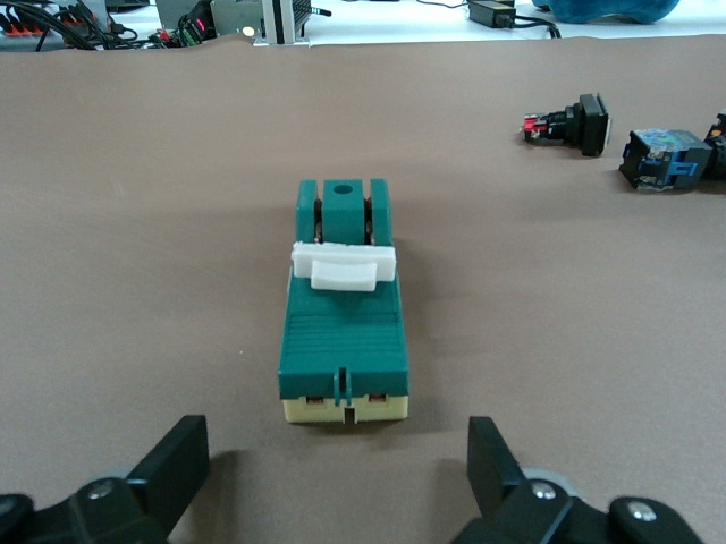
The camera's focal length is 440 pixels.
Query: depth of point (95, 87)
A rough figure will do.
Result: 49cm
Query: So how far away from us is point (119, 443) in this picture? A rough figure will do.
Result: 15cm
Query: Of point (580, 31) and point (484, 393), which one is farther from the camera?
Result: point (580, 31)
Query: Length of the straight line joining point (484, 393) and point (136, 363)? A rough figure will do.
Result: 14cm
